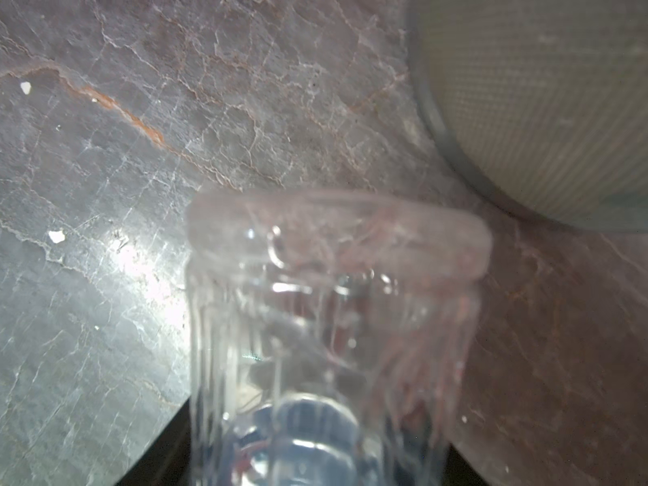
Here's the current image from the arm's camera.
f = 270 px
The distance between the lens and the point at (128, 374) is 14.5 cm.
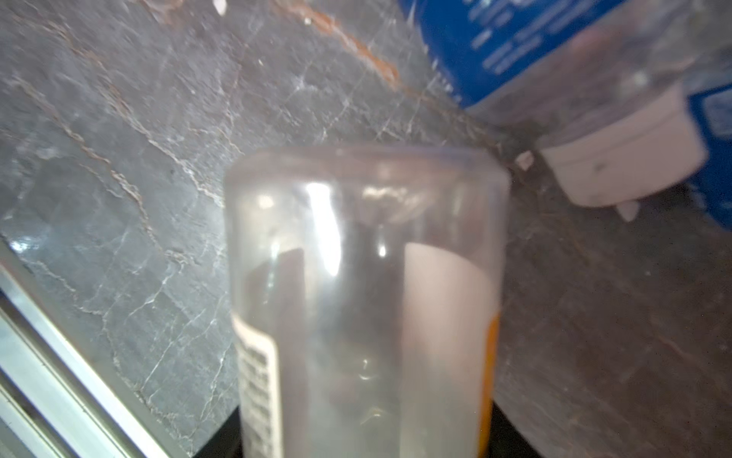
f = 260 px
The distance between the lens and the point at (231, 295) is 12.1 cm.
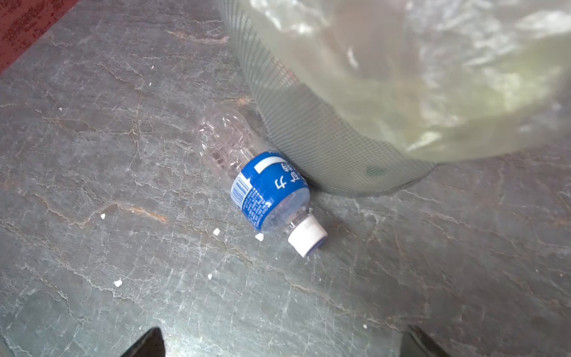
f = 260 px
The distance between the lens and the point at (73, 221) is 30.5 cm.
